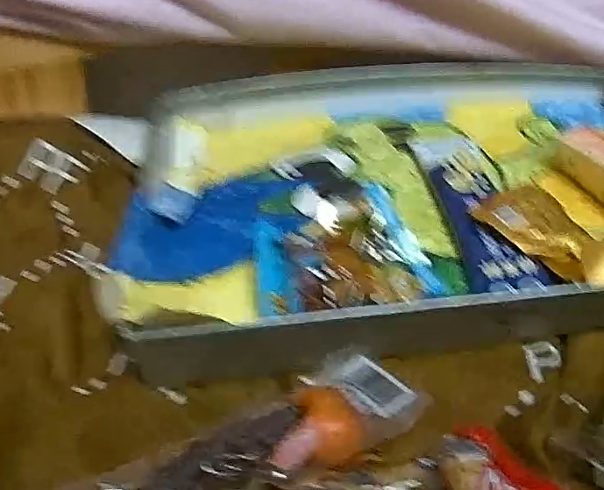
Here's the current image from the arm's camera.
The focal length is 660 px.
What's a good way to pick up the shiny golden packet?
Gently pinch it by an edge.
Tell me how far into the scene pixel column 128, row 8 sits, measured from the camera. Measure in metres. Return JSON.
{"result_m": 0.423}
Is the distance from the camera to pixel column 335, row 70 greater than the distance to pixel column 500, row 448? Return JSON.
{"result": true}
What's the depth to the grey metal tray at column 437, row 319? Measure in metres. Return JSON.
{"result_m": 0.274}
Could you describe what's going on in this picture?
A shallow grey-rimmed tray with a blue and yellow lining sits on a brown surface with white markings, holding several colourful packets. More packaged items lie in front of it, and a pale pinkish cloth runs along the top. The whole picture is blurred, as if the camera was moving.
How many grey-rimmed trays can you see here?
There is one grey-rimmed tray.
